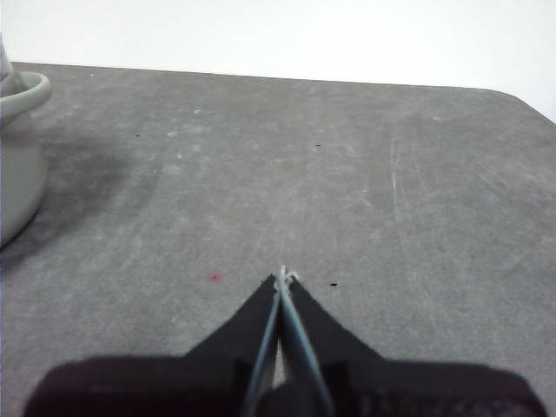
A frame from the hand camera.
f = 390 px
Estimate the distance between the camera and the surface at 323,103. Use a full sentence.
The z-distance from the camera to the surface at 323,103 is 627 mm.
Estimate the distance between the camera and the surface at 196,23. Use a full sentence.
The z-distance from the camera to the surface at 196,23 is 675 mm.
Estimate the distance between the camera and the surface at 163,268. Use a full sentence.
The z-distance from the camera to the surface at 163,268 is 298 mm.
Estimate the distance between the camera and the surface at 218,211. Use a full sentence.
The z-distance from the camera to the surface at 218,211 is 364 mm.
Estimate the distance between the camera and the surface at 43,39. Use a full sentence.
The z-distance from the camera to the surface at 43,39 is 696 mm.
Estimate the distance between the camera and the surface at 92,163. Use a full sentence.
The z-distance from the camera to the surface at 92,163 is 422 mm.
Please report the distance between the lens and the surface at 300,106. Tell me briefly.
The camera depth at the surface at 300,106 is 609 mm.
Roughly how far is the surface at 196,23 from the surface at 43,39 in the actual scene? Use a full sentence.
As the crow flies, the surface at 196,23 to the surface at 43,39 is 278 mm.
